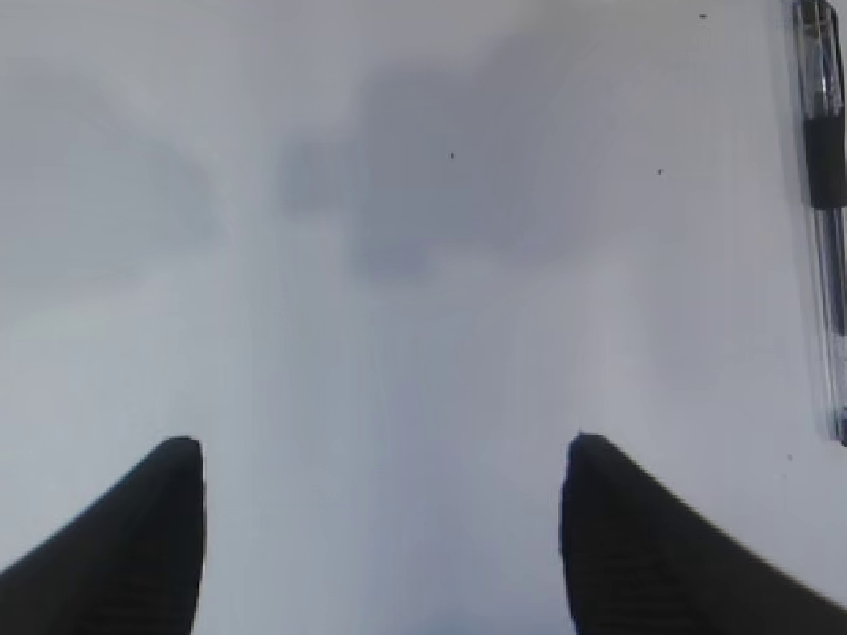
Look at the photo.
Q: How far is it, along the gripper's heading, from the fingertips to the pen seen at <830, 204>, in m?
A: 0.151 meters
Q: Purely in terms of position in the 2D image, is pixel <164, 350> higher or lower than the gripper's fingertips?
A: higher
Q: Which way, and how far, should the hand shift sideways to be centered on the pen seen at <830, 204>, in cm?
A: 14.8 centimeters right
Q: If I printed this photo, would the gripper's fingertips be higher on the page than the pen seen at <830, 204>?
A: no
